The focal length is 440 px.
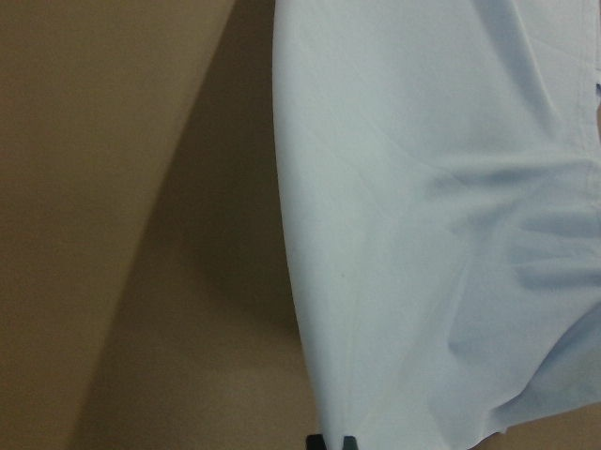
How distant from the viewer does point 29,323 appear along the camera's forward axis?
216 millimetres

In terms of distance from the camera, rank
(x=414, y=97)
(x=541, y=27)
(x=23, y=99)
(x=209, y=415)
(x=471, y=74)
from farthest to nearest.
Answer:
1. (x=541, y=27)
2. (x=471, y=74)
3. (x=414, y=97)
4. (x=209, y=415)
5. (x=23, y=99)

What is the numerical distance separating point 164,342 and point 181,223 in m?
0.067

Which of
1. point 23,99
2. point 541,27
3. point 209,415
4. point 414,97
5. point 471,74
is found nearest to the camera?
point 23,99

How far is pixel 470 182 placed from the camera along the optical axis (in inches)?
13.51

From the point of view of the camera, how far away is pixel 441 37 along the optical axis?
33.9cm

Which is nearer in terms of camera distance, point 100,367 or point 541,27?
point 100,367

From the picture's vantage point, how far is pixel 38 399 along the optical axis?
8.48 inches

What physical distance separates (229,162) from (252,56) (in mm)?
70

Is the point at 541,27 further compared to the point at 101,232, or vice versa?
the point at 541,27

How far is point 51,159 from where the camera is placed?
223 millimetres

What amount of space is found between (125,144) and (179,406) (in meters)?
0.149

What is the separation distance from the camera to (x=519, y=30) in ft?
1.220

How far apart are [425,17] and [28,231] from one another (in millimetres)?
305

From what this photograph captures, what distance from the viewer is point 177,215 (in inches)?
9.84

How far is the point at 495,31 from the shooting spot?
36.1 cm

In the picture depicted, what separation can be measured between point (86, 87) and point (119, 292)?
0.362 ft

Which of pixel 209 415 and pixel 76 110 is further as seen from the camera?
pixel 209 415

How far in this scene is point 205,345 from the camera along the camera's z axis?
254 mm

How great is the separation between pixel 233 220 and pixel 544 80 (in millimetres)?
314

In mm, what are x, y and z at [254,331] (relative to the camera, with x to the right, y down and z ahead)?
(-29, 64, 267)

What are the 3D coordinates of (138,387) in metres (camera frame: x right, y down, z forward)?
(-0.088, 0.087, 0.237)

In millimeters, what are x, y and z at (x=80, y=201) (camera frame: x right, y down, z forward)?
(-115, -14, 228)
